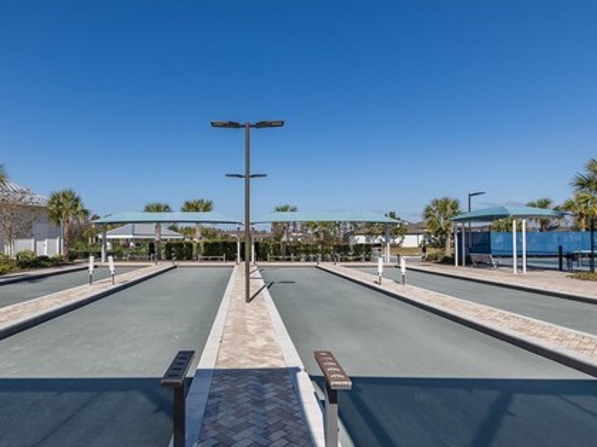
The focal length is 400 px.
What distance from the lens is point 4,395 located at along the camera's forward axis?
15.0ft

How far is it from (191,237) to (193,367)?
39.8 metres

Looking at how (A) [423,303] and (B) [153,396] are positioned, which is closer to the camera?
(B) [153,396]

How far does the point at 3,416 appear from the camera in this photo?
402 centimetres

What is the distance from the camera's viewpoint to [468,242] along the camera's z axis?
2917 centimetres

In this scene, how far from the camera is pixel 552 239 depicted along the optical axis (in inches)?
1530

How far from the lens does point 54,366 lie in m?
5.66

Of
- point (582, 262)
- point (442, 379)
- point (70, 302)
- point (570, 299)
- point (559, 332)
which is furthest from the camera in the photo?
point (582, 262)

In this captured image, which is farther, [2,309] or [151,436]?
[2,309]

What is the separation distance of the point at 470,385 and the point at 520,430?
4.07ft

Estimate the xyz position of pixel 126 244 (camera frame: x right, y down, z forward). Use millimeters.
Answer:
(-21323, 2588, 47616)

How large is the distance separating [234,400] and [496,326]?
19.8 ft

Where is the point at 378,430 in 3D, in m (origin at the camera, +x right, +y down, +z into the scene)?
(0.77, 2.07, 4.10)

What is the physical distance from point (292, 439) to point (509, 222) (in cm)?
5225

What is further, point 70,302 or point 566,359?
point 70,302

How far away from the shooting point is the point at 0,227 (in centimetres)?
2606

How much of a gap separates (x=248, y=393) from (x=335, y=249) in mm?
29264

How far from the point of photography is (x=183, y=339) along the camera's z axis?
754 cm

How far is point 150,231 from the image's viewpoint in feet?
123

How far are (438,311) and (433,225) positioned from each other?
30026 mm

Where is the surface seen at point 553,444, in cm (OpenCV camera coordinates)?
(234, 206, 398)

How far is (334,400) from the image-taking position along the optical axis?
3.33 meters

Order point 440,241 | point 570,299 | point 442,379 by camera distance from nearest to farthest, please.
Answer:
point 442,379 < point 570,299 < point 440,241
